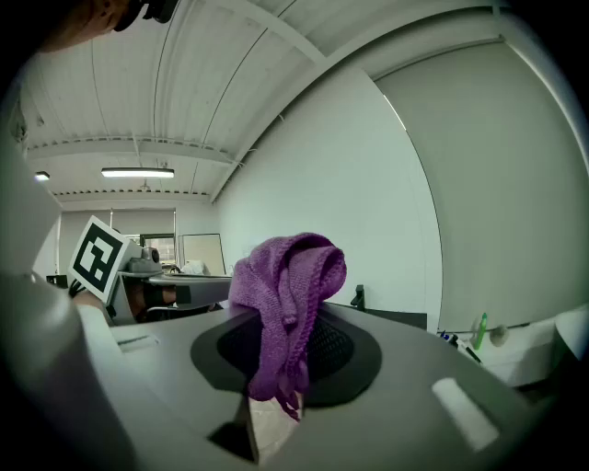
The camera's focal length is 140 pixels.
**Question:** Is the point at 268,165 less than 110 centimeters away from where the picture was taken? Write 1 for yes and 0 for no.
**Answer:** 0

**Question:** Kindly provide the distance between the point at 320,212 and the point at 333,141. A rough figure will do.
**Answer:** Roughly 58 centimeters.

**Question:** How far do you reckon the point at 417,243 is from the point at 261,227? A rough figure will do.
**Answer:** Roughly 161 centimeters.

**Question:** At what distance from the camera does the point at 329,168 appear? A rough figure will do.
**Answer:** Roughly 102 centimeters.

